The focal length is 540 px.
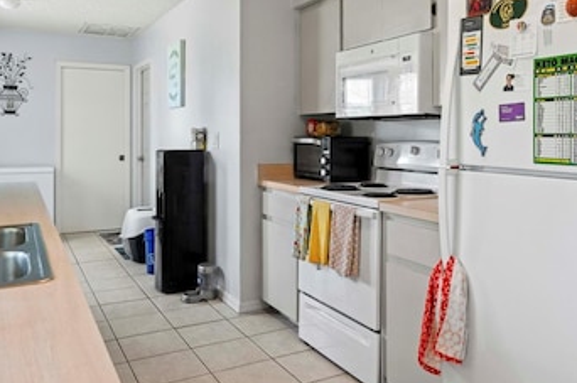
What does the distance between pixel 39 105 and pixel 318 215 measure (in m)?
4.54

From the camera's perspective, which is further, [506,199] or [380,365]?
[380,365]

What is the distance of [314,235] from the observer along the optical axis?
2.89 m

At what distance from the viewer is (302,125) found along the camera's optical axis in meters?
3.75

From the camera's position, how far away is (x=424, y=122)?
2998 millimetres

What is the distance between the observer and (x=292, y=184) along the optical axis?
3.26 meters

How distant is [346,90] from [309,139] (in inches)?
20.1

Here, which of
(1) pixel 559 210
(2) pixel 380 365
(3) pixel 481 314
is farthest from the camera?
(2) pixel 380 365

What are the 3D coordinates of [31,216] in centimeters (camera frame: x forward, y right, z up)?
(228, -105, -10)

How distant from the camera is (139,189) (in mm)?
6555

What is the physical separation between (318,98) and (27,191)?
6.27ft

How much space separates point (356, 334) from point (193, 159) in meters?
1.96

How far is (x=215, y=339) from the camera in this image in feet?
10.7

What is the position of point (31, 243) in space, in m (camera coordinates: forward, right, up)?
(1.81, -0.83, -0.16)

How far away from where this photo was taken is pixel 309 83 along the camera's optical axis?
3.56 m

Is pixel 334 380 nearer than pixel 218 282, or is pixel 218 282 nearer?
pixel 334 380

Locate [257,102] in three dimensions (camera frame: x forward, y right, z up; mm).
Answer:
(3578, -206, 604)

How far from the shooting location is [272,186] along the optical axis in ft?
11.3

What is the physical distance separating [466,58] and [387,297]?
4.11 feet

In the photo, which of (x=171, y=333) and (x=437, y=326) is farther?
(x=171, y=333)

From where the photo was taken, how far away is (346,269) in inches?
104

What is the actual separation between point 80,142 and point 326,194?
4.39 meters

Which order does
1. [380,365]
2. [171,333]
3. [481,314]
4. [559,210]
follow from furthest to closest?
[171,333]
[380,365]
[481,314]
[559,210]
